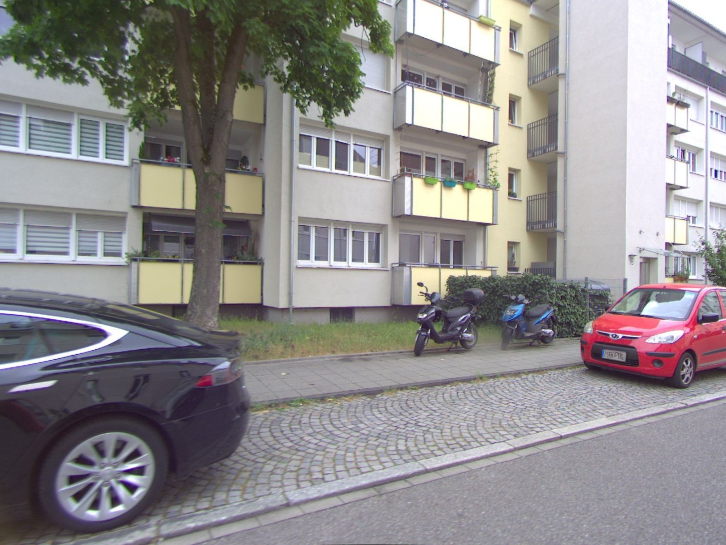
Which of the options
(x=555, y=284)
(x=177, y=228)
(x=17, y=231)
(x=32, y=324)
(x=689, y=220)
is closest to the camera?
(x=32, y=324)

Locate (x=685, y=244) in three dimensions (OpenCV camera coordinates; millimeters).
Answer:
(17418, -1486, 23644)

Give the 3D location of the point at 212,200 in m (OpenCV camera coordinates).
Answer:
(-2.91, -1.32, 8.71)

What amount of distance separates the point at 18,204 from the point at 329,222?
8.35 meters

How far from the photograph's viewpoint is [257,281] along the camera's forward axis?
1426 centimetres

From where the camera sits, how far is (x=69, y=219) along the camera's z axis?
42.0 ft

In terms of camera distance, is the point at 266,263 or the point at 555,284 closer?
the point at 555,284

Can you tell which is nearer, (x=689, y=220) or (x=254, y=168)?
(x=254, y=168)

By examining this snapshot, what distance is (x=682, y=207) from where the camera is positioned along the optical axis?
24013mm

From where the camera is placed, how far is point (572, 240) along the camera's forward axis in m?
15.5

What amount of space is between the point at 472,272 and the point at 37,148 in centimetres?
1250

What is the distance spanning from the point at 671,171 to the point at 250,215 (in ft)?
66.2

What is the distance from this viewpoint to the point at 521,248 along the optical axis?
1753 centimetres

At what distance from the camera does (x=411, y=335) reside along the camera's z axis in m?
8.47

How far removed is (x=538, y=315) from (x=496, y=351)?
189 centimetres

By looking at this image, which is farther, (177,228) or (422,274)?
(177,228)

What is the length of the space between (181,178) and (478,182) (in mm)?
9582

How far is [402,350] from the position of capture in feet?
27.6

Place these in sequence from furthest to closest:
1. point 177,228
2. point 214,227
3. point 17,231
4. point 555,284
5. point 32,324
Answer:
point 177,228 > point 17,231 > point 555,284 > point 214,227 > point 32,324

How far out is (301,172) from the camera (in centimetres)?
1308

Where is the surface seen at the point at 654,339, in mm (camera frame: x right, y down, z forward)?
(4399, 975, 6595)

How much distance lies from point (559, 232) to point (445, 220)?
4.23m

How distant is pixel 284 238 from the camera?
42.2ft
